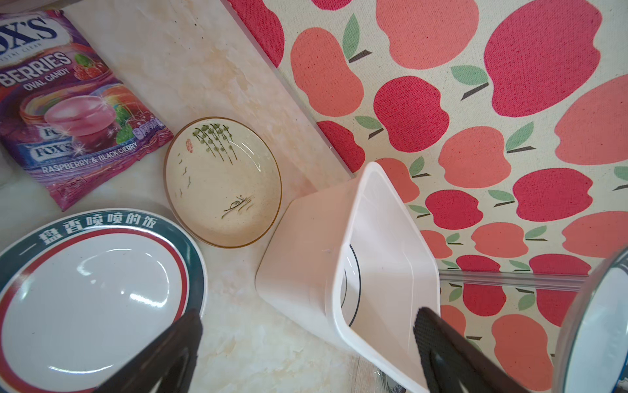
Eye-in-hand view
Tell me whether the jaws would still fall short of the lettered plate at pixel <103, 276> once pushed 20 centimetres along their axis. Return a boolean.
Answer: false
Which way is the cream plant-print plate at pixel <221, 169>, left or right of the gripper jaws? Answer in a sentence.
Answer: The cream plant-print plate at pixel <221, 169> lies to the gripper's left.
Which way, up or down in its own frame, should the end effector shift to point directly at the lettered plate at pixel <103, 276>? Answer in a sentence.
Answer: In gripper coordinates, the vertical direction toward the lettered plate at pixel <103, 276> is down.
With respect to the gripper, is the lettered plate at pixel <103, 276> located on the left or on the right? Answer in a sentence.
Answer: With respect to the fingers, the lettered plate at pixel <103, 276> is located on the left.
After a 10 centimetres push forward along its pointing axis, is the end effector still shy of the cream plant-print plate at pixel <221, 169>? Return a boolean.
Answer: true
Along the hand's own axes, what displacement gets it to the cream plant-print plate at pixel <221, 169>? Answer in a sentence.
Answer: The TCP reaches the cream plant-print plate at pixel <221, 169> after a tool-frame translation of 13.4 centimetres left, 3.3 centimetres down and 24.9 centimetres forward.
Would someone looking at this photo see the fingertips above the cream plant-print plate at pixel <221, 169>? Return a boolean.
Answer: False.
